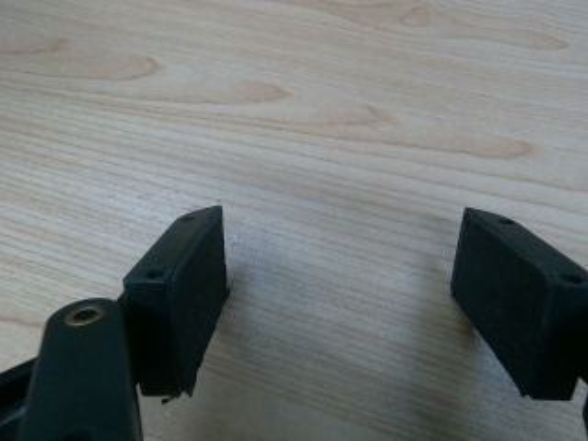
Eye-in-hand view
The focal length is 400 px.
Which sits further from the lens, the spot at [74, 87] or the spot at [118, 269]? The spot at [74, 87]
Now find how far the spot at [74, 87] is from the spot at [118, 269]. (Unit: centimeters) Approximately 7.8 cm
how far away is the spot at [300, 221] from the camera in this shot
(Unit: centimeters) Approximately 11.8 cm
